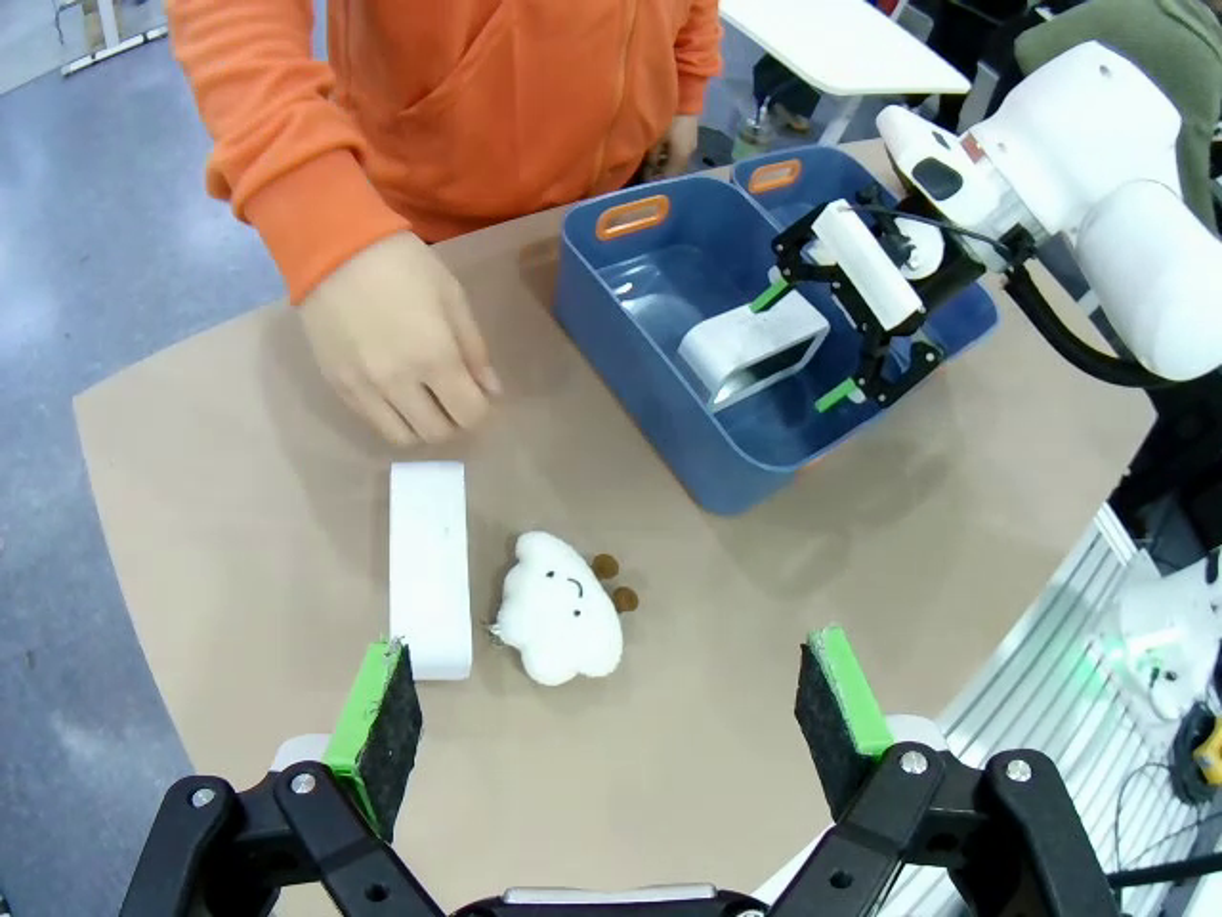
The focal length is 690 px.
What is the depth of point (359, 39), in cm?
50.0
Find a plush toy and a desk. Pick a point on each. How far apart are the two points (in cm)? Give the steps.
Plush toy: pixel (560, 614), depth ≈ 43.6 cm
Desk: pixel (231, 495), depth ≈ 46.0 cm
Offset in the image plane ≈ 25.8 cm
Depth offset = 46.0 - 43.6 = 2.4 cm
Straight-line distance = √(offset in the image plane² + depth offset²) = √(25.8² + 2.4²) = 25.9 cm
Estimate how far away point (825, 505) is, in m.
0.578
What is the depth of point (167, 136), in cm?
180.1
